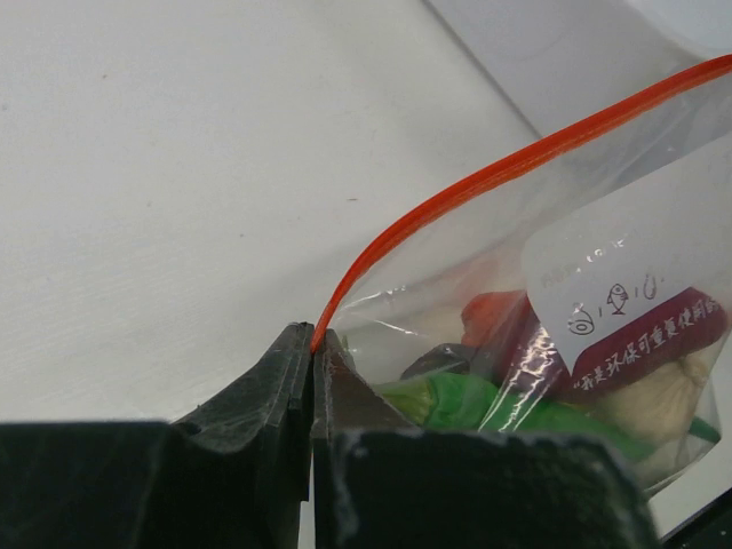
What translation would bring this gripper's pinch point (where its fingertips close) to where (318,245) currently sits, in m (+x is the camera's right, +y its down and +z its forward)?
(-0.019, -0.039, 0.212)

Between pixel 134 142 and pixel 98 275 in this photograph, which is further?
pixel 134 142

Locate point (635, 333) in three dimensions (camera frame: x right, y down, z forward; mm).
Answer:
(109, 24, 209)

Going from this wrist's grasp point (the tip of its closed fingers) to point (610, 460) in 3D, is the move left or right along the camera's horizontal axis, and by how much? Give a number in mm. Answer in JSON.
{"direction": "right", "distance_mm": 32}

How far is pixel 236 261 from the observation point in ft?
1.115

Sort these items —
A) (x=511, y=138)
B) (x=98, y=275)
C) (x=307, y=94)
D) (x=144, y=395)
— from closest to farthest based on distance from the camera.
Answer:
(x=144, y=395), (x=98, y=275), (x=307, y=94), (x=511, y=138)

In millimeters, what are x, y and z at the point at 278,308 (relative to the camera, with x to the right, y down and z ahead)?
(-60, 23, 334)

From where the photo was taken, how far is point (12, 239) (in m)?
0.307

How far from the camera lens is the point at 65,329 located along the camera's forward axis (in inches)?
11.56

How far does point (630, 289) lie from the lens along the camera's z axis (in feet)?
0.683

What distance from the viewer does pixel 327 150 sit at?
398 millimetres

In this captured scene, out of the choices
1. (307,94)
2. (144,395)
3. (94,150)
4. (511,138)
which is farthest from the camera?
(511,138)

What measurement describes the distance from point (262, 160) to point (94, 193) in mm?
123

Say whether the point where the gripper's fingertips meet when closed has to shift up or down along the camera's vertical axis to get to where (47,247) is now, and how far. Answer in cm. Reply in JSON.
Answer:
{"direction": "up", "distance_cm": 3.6}

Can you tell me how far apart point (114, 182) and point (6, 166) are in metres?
0.073

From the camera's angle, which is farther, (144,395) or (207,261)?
(207,261)

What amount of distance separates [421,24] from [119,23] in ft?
0.902

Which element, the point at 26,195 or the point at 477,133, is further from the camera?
the point at 477,133

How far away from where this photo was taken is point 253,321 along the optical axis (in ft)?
1.069

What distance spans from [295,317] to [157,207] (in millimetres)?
126

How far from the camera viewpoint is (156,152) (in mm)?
359

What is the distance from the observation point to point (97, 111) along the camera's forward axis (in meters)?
0.361

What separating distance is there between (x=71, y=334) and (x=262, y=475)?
29.0 cm

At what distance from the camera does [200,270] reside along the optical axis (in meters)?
0.331

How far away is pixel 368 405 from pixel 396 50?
1.446 ft

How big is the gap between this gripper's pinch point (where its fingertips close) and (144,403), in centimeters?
19.3

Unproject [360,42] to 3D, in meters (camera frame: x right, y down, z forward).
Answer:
(-0.005, -0.212, 0.456)
